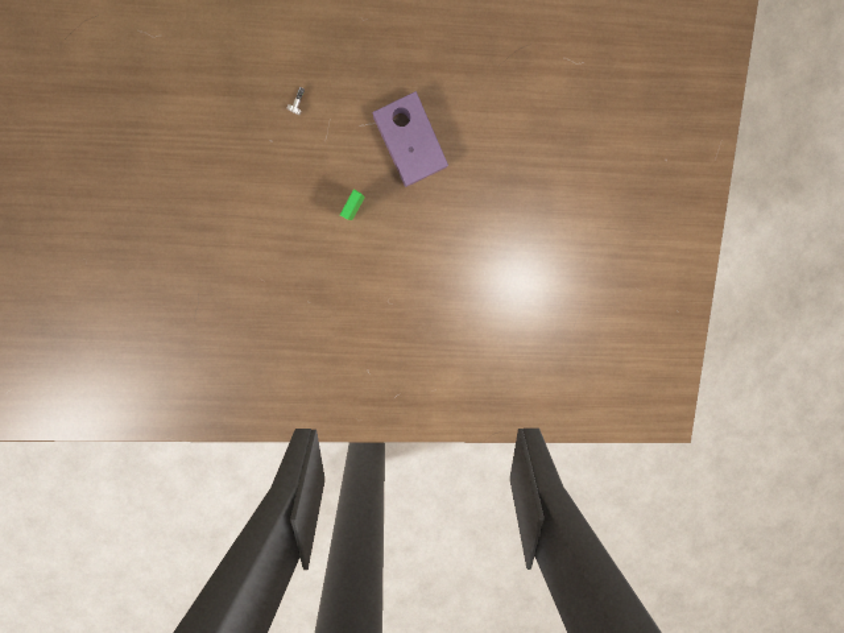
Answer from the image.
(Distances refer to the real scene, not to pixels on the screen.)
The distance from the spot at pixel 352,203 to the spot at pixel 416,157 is 3 inches.
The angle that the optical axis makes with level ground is 78°.
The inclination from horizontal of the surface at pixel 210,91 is 0°.
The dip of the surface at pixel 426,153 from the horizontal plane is 0°.
